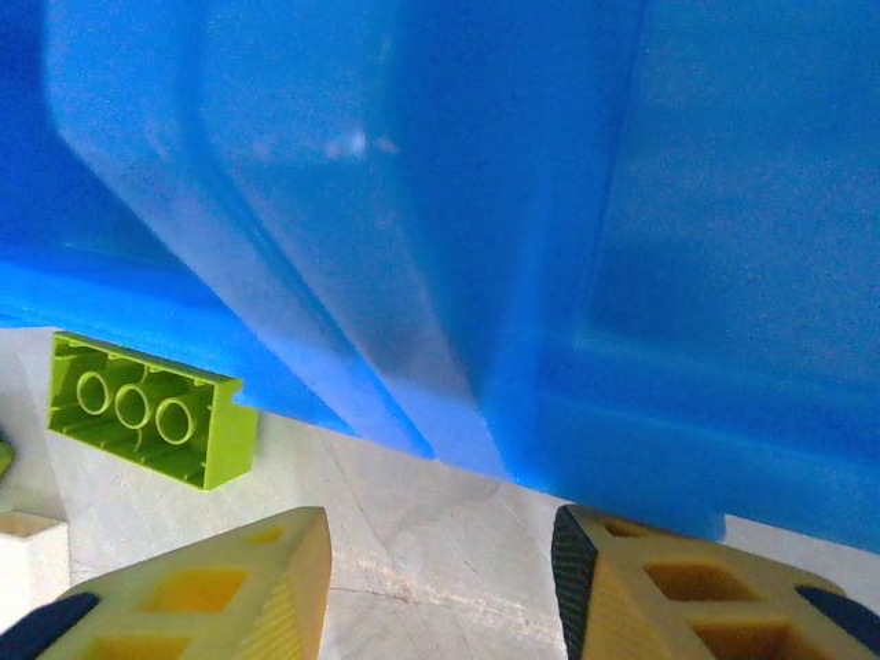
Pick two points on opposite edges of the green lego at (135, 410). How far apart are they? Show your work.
Real size ~ 6.5 cm
Edge pixels: (52, 387), (253, 444)
Size in the image = sqrt((253 - 52)**2 + (444 - 387)**2) = 209 px
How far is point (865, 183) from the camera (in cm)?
10.6
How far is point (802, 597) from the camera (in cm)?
6.0
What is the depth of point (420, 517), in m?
0.149
